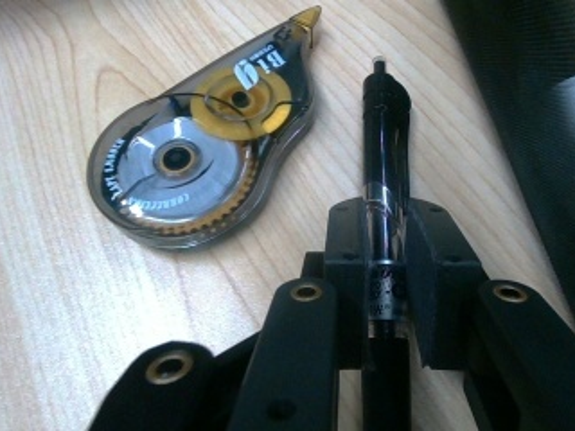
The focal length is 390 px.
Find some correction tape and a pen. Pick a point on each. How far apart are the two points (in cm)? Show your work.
Correction tape: pixel (189, 155), depth ≈ 11.1 cm
Pen: pixel (385, 94), depth ≈ 11.4 cm
Difference in the image plane ≈ 5.9 cm
Depth difference = 11.4 − 11.1 = 0.3 cm
Distance = √(difference in the image plane² + depth difference²) = √(5.9² + 0.3²) = 5.9 cm
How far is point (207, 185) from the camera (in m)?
0.11
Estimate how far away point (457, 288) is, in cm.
7.4
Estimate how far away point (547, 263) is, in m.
0.11
